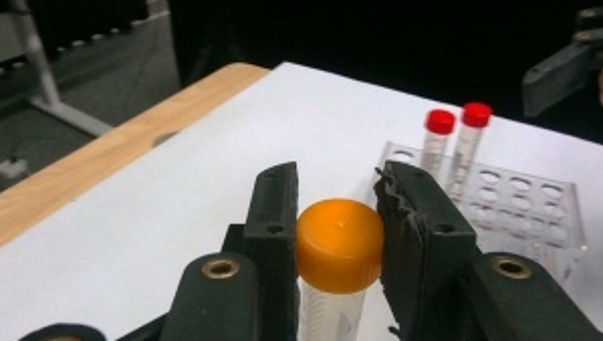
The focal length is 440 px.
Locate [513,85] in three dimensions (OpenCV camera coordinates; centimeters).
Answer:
(50.8, -20.3, 105.8)

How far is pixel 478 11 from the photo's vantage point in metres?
1.022

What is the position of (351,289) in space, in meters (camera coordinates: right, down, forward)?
(0.011, 0.025, 0.092)

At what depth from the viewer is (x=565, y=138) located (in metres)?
0.540

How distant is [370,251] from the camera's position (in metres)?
0.091

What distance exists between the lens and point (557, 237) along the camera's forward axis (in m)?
0.306

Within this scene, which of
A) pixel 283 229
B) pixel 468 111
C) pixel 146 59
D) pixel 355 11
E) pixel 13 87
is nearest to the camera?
pixel 283 229

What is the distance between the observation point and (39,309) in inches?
12.67

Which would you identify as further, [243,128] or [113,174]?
[243,128]

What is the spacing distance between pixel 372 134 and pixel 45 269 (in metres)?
0.371

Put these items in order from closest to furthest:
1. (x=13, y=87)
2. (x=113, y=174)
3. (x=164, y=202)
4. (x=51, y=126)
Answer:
1. (x=164, y=202)
2. (x=113, y=174)
3. (x=51, y=126)
4. (x=13, y=87)

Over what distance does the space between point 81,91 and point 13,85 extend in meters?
0.310

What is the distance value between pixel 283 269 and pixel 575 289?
1.208 ft

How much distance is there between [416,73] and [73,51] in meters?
1.908

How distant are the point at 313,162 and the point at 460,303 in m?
0.412

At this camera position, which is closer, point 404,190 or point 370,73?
point 404,190

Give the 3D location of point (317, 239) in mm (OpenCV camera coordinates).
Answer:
(3, 14, 91)

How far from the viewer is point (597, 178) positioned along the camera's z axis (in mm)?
478

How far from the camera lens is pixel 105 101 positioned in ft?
6.146

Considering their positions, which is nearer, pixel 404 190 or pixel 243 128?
pixel 404 190

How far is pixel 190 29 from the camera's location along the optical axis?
1.538 metres

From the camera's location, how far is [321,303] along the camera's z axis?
0.318 feet

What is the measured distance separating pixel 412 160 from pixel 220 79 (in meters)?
0.407
